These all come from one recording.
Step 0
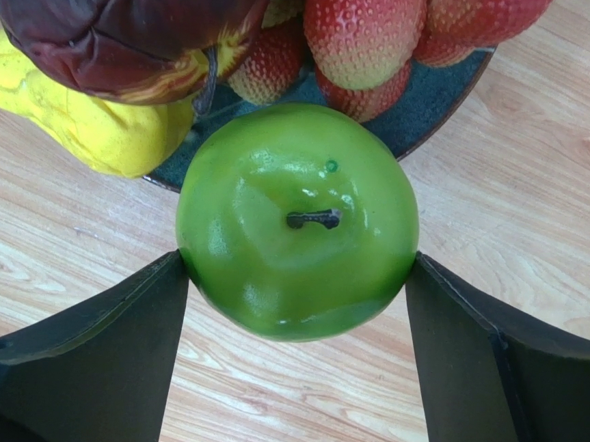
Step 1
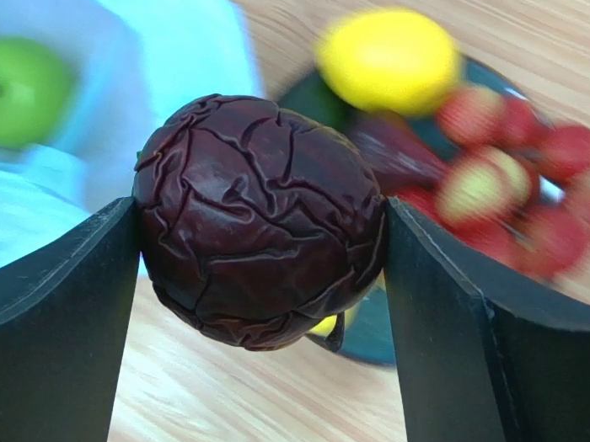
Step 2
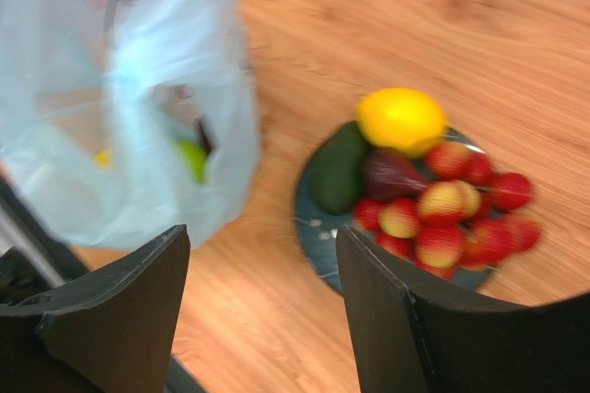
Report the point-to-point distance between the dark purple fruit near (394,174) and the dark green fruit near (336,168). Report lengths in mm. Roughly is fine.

roughly 56 mm

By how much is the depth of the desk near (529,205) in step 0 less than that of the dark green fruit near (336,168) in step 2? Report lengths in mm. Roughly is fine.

128 mm

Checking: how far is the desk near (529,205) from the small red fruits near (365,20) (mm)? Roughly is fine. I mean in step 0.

roughly 150 mm

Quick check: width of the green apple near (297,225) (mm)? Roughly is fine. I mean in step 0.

roughly 73 mm

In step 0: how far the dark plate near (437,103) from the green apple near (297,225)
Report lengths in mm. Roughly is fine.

roughly 100 mm

